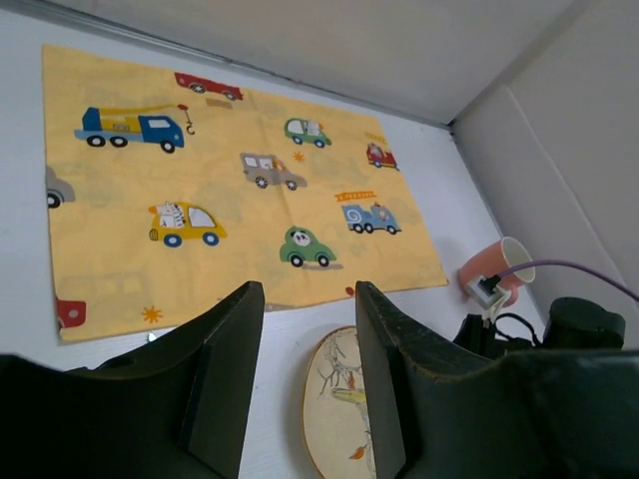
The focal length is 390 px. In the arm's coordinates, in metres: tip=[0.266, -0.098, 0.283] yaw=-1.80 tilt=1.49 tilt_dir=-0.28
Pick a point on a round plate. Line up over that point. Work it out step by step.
Round plate: at (333, 411)
Going straight down, the gripper lands at: (156, 409)
Error right in the picture ≈ 0.188 m
Error up in the picture ≈ 0.016 m
Picture right, in the arm's axes = (cos(yaw), sin(yaw)) = (cos(-1.80), sin(-1.80)) = (-0.227, -0.974)
Picture up, in the arm's axes = (-sin(yaw), cos(yaw)) = (0.974, -0.227)
Move = error right × picture right + error up × picture up = 0.188 × (-0.227, -0.974) + 0.016 × (0.974, -0.227) = (-0.027, -0.187) m
New position = tip + move = (0.266, -0.098) + (-0.027, -0.187) = (0.239, -0.285) m
Length of the move = √((-0.027)² + (-0.187)²) = 0.189 m
Lined up already (within 0.02 m)? 0.189 ≥ 0.02, so no
